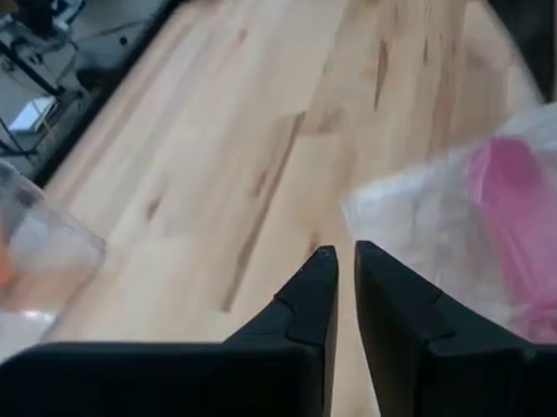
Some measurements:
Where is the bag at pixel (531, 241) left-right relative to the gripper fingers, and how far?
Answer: Laterally, the bag at pixel (531, 241) lies away from the gripper tips by 12.2 centimeters to the right.
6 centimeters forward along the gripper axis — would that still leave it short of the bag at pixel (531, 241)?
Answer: Yes
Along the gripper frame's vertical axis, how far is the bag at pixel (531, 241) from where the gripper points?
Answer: The up/down offset of the bag at pixel (531, 241) from the tool axis, in the tool frame, is 5.2 centimeters down.
